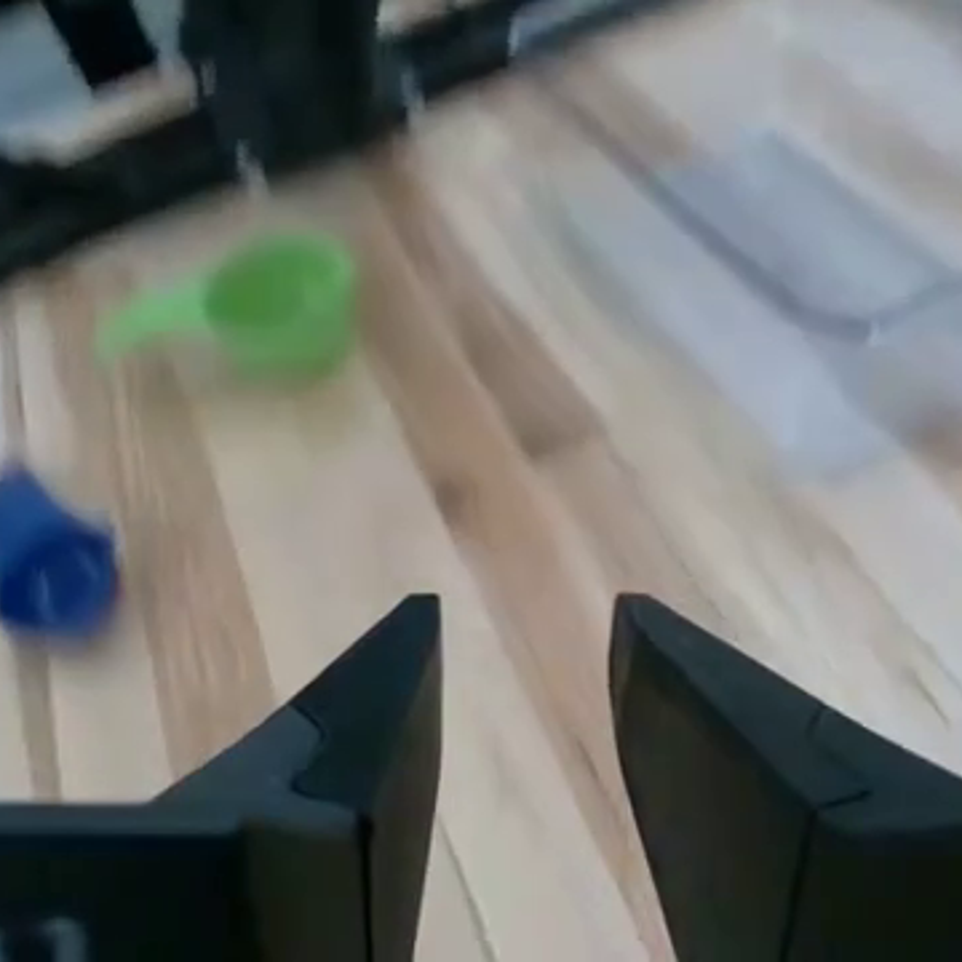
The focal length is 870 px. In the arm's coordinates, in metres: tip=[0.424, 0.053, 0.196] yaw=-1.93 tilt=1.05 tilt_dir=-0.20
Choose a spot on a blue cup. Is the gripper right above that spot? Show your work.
Blue cup: pixel (52, 575)
Where the gripper would land: (653, 941)
Gap right in the image ≈ -0.232 m
Gap up in the image ≈ 0.145 m
Image right, in the arm's axes = (cos(yaw), sin(yaw)) = (cos(-1.93), sin(-1.93)) = (-0.352, -0.936)
Image up, in the arm's axes = (-sin(yaw), cos(yaw)) = (0.936, -0.352)
Move = gap right × image right + gap up × image up = -0.232 × (-0.352, -0.936) + 0.145 × (0.936, -0.352) = (0.217, 0.166) m
Target = tip + move = (0.424, 0.053) + (0.217, 0.166) = (0.641, 0.219) m
Distance to move = √(0.217² + 0.166²) = 0.273 m
Lined up (within 0.02 m)? 0.273 ≥ 0.02, so no
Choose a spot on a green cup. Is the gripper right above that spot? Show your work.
Green cup: pixel (265, 303)
Where the gripper would land: (653, 941)
Gap right in the image ≈ -0.154 m
Gap up in the image ≈ 0.297 m
Image right, in the arm's axes = (cos(yaw), sin(yaw)) = (cos(-1.93), sin(-1.93)) = (-0.352, -0.936)
Image up, in the arm's axes = (-sin(yaw), cos(yaw)) = (0.936, -0.352)
Move = gap right × image right + gap up × image up = -0.154 × (-0.352, -0.936) + 0.297 × (0.936, -0.352) = (0.332, 0.040) m
Target = tip + move = (0.424, 0.053) + (0.332, 0.040) = (0.756, 0.093) m
Distance to move = √(0.332² + 0.040²) = 0.334 m
Lined up (within 0.02 m)? 0.334 ≥ 0.02, so no
